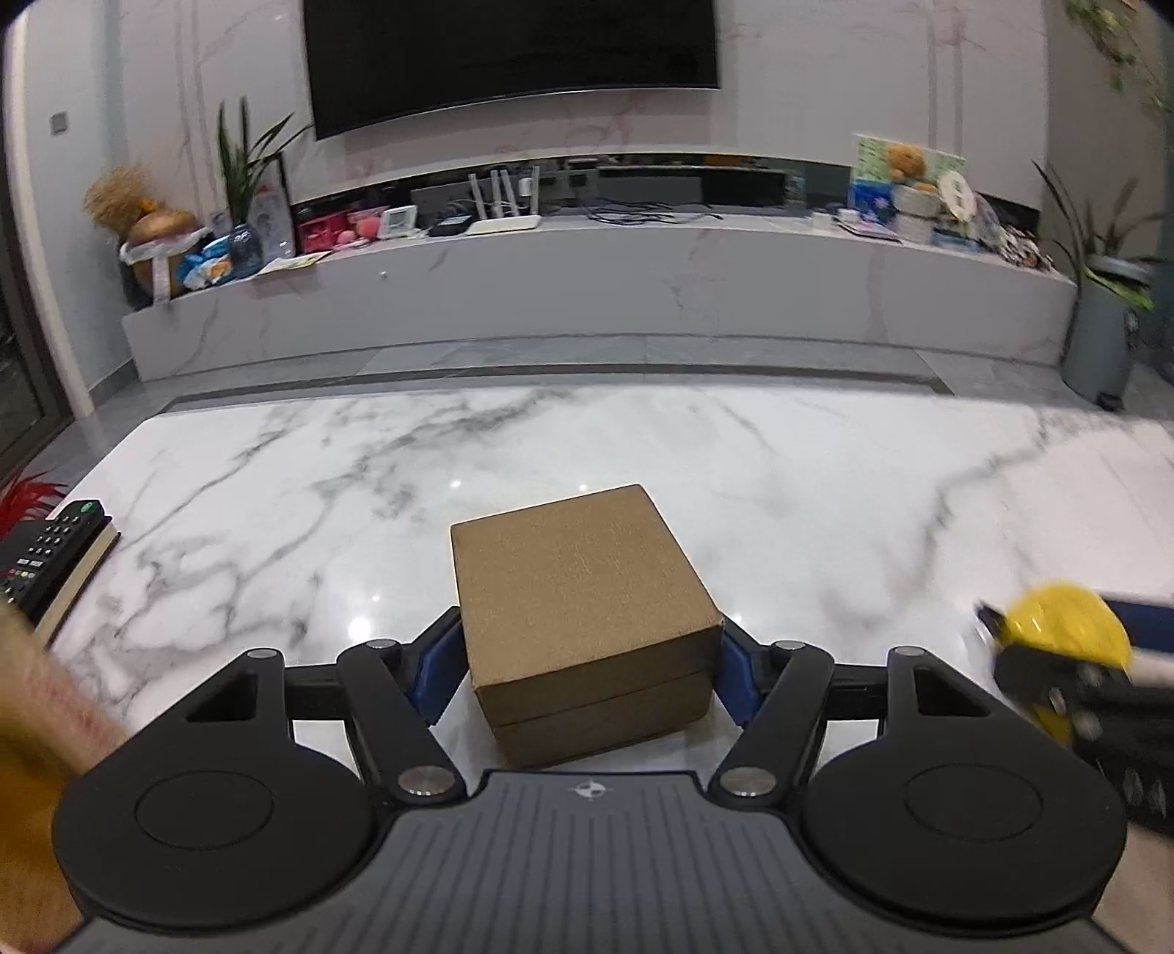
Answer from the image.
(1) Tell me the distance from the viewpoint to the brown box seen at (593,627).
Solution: 0.116 meters
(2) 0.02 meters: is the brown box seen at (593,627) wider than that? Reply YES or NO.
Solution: YES
